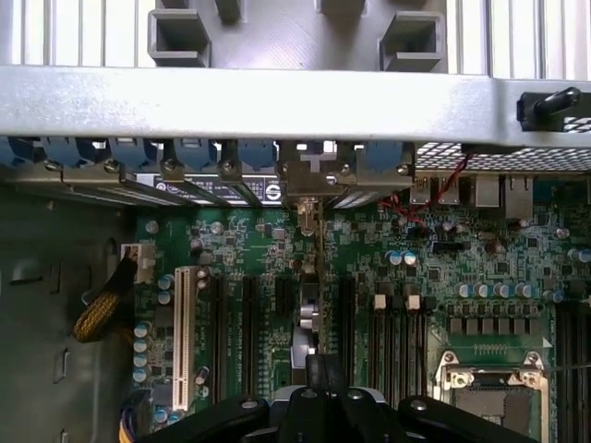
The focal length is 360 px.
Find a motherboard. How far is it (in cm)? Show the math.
Pixel: (441, 300)
Edges: (135, 308), (557, 317)
Size in pixels = √((557 − 135)² + (317 − 308)²) = 422 px
Real size ≈ 27.7 cm
Distance from the camera = focal length × real size ÷ size in pixels = 360 × 27.7 ÷ 422 = 23.6 cm
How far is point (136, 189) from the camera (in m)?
0.150
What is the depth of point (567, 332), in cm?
23.3
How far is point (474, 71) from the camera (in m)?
0.267
